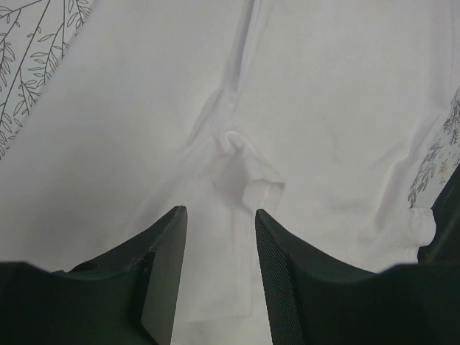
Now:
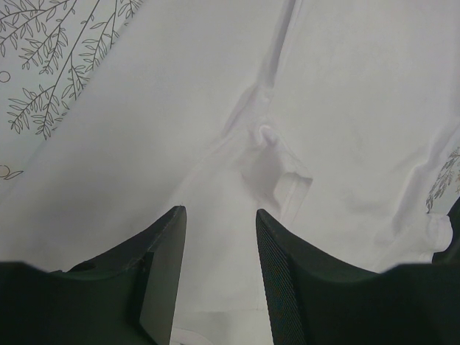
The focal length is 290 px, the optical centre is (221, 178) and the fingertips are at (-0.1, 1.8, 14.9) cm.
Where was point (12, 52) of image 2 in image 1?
out of view
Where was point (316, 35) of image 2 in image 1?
[281, 35]
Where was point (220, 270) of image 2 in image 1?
[197, 280]
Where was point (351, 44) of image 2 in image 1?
[319, 42]
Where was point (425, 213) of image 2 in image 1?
[408, 208]
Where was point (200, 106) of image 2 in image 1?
[162, 115]
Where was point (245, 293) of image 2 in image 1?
[225, 301]
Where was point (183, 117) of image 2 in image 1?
[146, 127]
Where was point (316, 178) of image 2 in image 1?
[289, 182]
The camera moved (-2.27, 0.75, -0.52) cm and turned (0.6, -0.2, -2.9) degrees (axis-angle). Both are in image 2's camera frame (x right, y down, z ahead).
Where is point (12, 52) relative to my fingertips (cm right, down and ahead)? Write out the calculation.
In image 1: out of view, so can't triangulate
Estimated depth: about 16.1 cm
Right of the camera = (x - centre x) * depth / focal length = (12 - 221) * 16.1 / 290 = -11.6 cm
Down from the camera = (y - centre y) * depth / focal length = (52 - 178) * 16.1 / 290 = -7.0 cm
Offset = (right, down, depth) - fingertips = (-11.6, -7.0, 16.1) - (-0.1, 1.8, 14.9) = (-11.5, -8.8, 1.2) cm
Between the fingers? no
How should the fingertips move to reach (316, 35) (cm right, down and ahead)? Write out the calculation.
In image 1: (281, 35)
Lens distortion: small
With the camera's turn undone = (281, 35) rotated by (-0.6, 0.2, 2.9) degrees = (289, 42)
Parallax in x = 289 - 316 = -27 px
Pixels from centre = 289 - 221 = 68 px
Depth = (focal length * move right - pixels from centre * move ahead) / parallax = (290 * (-2.27) - 68 * (-0.52)) / (-27) = (-658.3 - (-35.36)) / (-27) = -622.94 / (-27) = 23.1 cm
Right of the camera: about 7.7 cm
Down from the camera: about -11.5 cm
Offset = (right, down, depth) - fingertips = (7.7, -11.5, 23.1) - (-0.1, 1.8, 14.9) = (7.8, -13.3, 8.2) cm
Between the fingers? no
